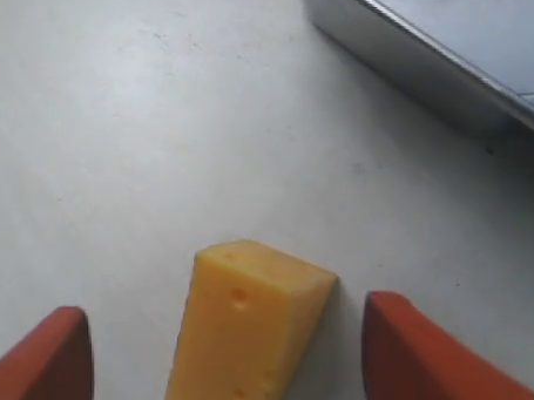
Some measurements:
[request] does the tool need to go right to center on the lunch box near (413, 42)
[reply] yes
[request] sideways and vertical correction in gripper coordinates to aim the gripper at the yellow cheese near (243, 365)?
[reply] right by 0.4cm and down by 2.8cm
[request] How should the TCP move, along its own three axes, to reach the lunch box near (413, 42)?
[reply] right by 5.1cm, up by 5.5cm and forward by 6.2cm
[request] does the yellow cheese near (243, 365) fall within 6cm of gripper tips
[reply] yes
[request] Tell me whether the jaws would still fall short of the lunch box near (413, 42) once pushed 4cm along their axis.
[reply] yes
